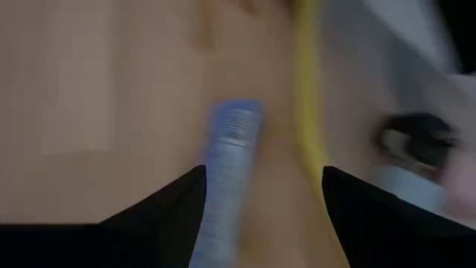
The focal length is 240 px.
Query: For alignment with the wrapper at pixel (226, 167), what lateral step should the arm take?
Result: Close to 20 mm to the left.
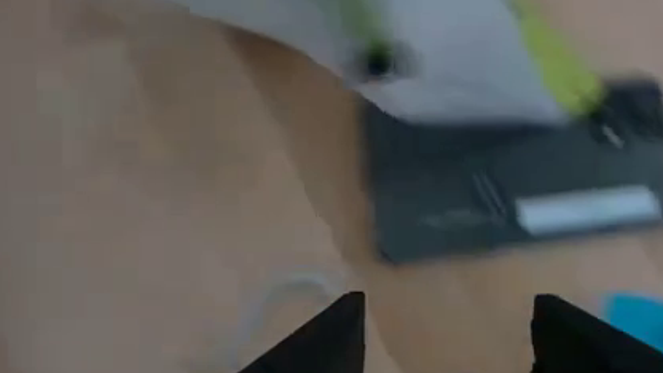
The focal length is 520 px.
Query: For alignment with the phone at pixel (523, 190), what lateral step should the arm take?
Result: Close to 45 mm to the right.
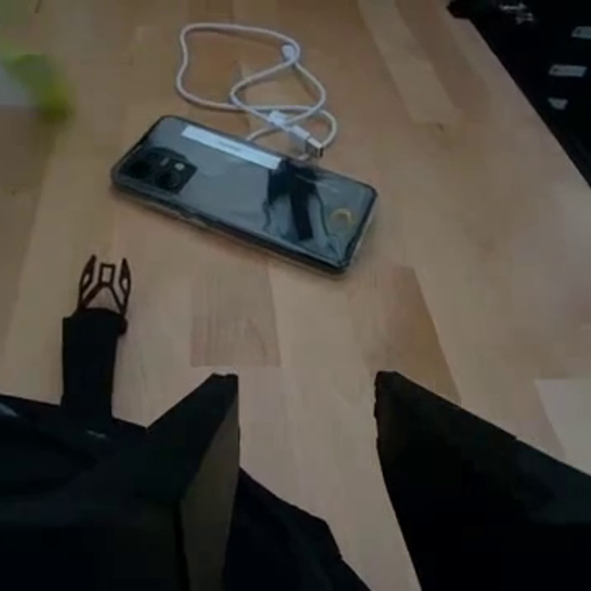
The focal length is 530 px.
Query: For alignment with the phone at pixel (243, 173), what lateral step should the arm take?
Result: Close to 18 mm to the left.
